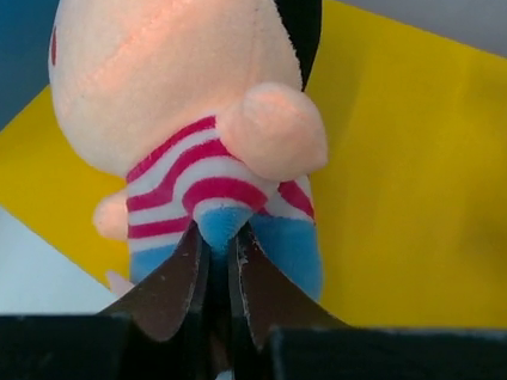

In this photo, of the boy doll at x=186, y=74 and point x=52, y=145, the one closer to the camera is the boy doll at x=186, y=74.
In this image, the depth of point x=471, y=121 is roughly 9 inches.
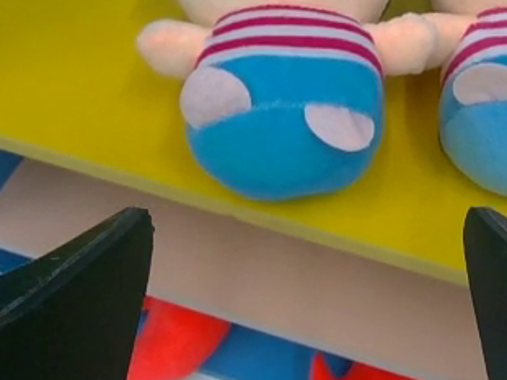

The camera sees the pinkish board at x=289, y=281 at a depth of 17 inches.
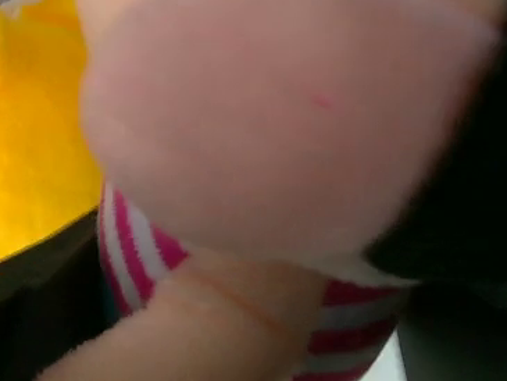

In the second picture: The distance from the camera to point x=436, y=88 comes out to 13 inches.
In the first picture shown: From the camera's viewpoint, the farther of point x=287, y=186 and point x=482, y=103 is point x=482, y=103.
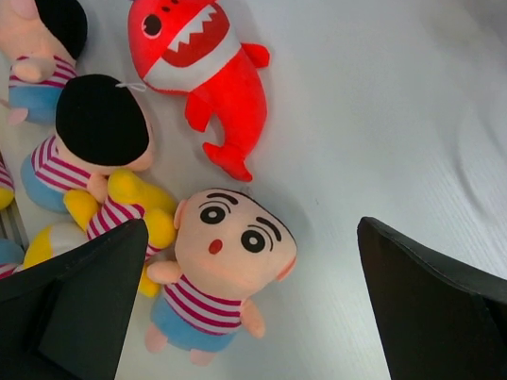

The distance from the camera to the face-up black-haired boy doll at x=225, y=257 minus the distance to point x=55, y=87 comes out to -3 inches.
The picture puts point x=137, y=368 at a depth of 17 inches.
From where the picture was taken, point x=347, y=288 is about 16 inches away.
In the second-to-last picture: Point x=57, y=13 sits 7 inches from the camera.
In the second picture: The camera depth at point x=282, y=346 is 21 inches.
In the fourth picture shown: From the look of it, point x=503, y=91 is 16 inches from the camera.
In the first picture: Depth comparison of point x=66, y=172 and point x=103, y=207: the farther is point x=66, y=172.
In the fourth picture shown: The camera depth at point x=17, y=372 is 3 inches.
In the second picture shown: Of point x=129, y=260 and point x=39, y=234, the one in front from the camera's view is point x=129, y=260.
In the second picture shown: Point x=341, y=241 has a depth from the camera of 12 inches.
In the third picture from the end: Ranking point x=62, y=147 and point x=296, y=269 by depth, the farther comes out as point x=296, y=269.
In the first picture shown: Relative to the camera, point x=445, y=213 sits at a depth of 8 inches.
